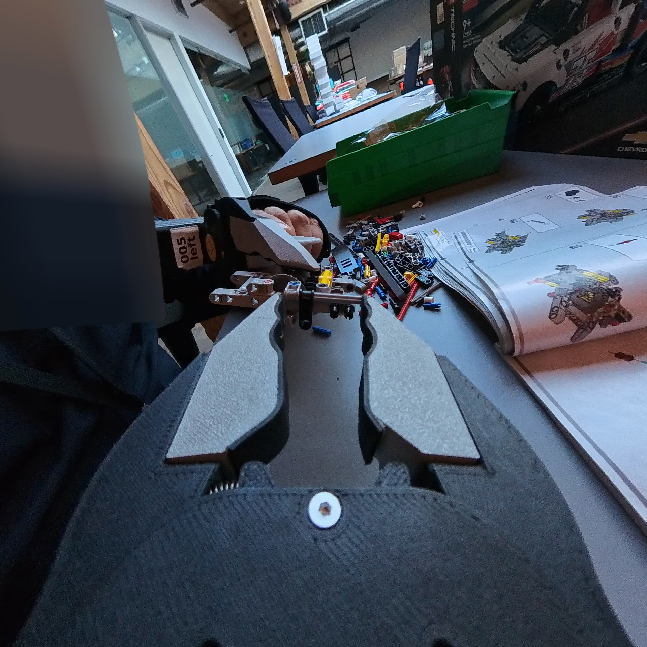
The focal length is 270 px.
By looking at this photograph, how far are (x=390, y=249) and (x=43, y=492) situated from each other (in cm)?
39.2

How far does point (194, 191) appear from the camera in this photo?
4.280m

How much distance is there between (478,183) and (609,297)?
1.184 feet

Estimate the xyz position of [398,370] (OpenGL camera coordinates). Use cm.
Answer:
(2.4, -1.5, -8.7)

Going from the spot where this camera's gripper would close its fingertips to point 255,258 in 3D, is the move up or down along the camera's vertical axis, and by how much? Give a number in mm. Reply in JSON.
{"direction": "up", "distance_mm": 46}

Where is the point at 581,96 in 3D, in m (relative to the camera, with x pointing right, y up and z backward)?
(0.351, 0.310, -0.370)

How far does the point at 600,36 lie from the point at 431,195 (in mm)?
240

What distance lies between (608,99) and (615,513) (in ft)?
1.597

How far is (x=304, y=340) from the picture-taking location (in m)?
0.288

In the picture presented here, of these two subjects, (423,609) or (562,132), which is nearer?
(423,609)

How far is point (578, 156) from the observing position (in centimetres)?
39.6

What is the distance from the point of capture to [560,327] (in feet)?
0.548

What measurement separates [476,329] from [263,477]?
0.718 feet

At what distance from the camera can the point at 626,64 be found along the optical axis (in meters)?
0.316

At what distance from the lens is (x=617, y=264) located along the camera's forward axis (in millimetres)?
170

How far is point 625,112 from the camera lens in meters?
0.332

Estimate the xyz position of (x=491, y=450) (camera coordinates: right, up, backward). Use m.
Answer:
(0.040, -0.030, -0.064)

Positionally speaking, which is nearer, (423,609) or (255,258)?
(423,609)

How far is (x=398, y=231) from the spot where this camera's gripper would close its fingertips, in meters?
0.292

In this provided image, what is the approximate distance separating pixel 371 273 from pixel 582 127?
1.231 feet

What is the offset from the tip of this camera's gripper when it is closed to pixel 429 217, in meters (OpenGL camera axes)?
(0.159, 0.145, -0.254)

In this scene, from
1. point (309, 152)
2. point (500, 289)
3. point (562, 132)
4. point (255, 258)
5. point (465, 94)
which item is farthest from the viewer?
point (309, 152)

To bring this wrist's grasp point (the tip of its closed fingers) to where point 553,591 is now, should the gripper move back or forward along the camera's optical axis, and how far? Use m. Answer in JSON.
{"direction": "back", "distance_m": 0.112}

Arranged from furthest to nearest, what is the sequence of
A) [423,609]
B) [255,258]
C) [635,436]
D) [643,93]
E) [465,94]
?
[465,94]
[643,93]
[255,258]
[635,436]
[423,609]

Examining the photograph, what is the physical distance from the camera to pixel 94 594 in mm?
40

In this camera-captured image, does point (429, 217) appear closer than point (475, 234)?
No

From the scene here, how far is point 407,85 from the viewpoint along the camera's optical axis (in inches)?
109.15
